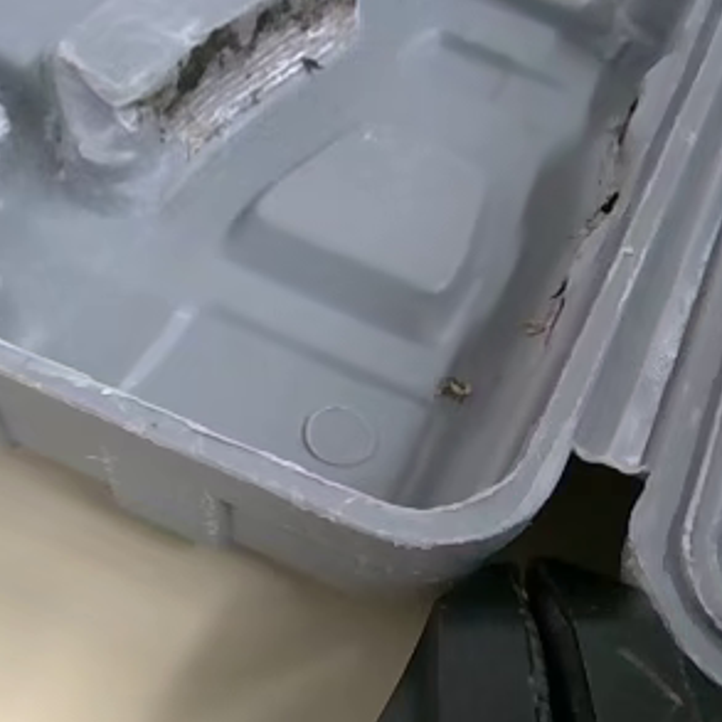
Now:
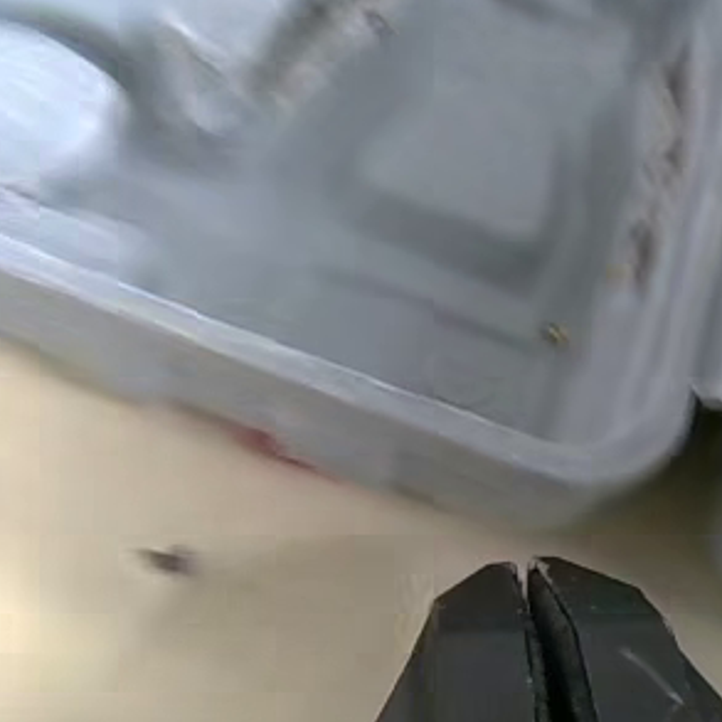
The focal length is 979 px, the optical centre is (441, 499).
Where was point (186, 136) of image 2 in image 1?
[77, 171]
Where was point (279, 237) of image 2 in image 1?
[163, 278]
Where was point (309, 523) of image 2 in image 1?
[144, 585]
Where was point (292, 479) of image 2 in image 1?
[135, 535]
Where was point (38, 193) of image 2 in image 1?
out of view
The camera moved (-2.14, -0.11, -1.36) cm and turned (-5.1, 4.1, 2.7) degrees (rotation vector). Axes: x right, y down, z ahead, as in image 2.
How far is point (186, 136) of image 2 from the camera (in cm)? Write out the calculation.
In image 1: (77, 171)
Lens distortion: small
Without the rotation = (77, 171) rotated by (5.1, -4.1, -2.7) degrees = (-38, 79)
Disparity in x = -38 − 186 = -224 px
Pixels from centre = -38 − 441 = -479 px
Depth = (focal length × move right − pixels from centre × move ahead) / disparity = (979 × (-2.14) − (-479) × (-1.36)) / (-224) = (-2095.06 − 651.44) / (-224) = -2746.5 / (-224) = 12.3 cm
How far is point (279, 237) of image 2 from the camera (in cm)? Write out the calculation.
In image 1: (163, 278)
Lens distortion: small
Without the rotation = (163, 278) rotated by (5.1, -4.1, -2.7) degrees = (65, 194)
Disparity in x = 65 − 279 = -214 px
Pixels from centre = 65 − 441 = -376 px
Depth = (focal length × move right − pixels from centre × move ahead) / disparity = (979 × (-2.14) − (-376) × (-1.36)) / (-214) = (-2095.06 − 511.36) / (-214) = -2606.42 / (-214) = 12.2 cm
